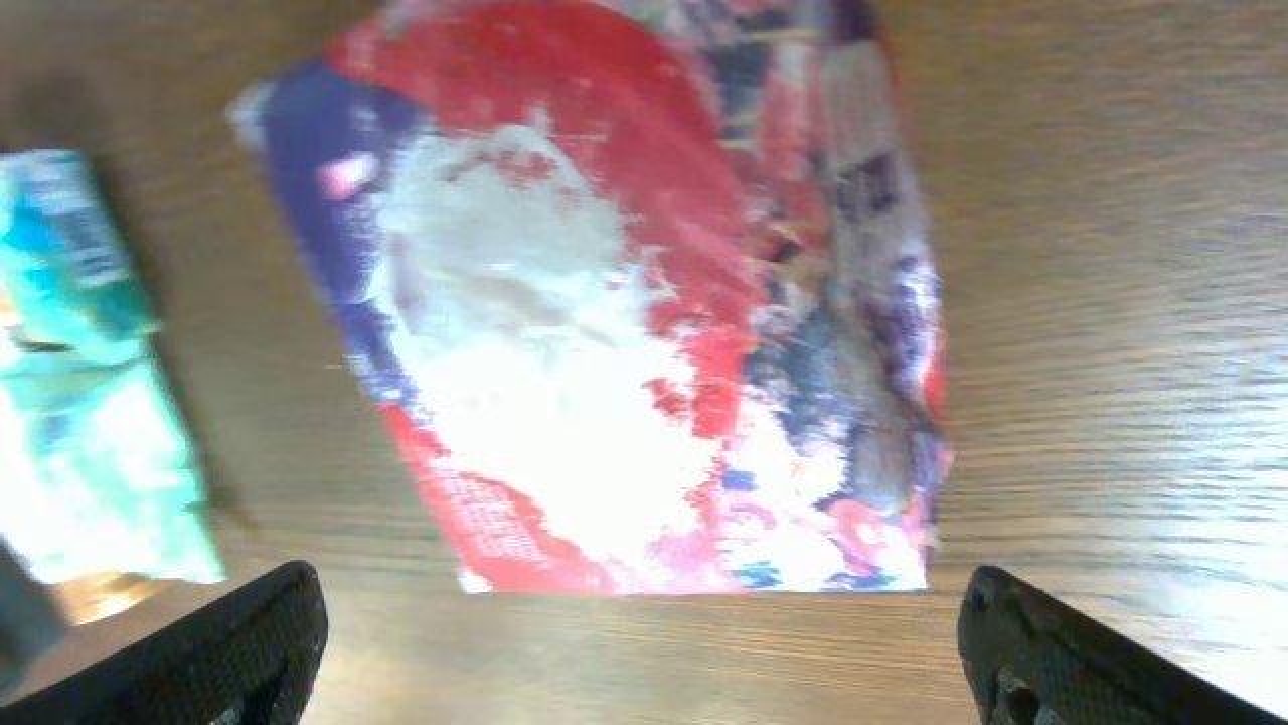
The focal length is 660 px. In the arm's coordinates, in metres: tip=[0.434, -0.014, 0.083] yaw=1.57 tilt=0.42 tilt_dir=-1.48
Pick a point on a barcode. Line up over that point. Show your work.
Barcode: at (95, 260)
Where the gripper would land: (781, 354)
Error right in the image: about -0.262 m
Error up in the image: about -0.005 m, ignoring height (the point only appears above the landing spot because of the viewpoint)
Image right, in the arm's axes = (cos(yaw), sin(yaw)) = (cos(1.57), sin(1.57)) = (0.001, 1.000)
Image up, in the arm's axes = (-sin(yaw), cos(yaw)) = (-1.000, 0.001)
Move = error right * image right + error up * image up = -0.262 * (0.001, 1.000) + (-0.005) * (-1.000, 0.001) = (0.005, -0.262) m
New position = tip + move = (0.434, -0.014) + (0.005, -0.262) = (0.439, -0.276) m
Length of the move = sqrt(0.005^2 + (-0.262)^2) = 0.262 m
Lined up already (within 0.02 m)? 0.262 >= 0.02, so no
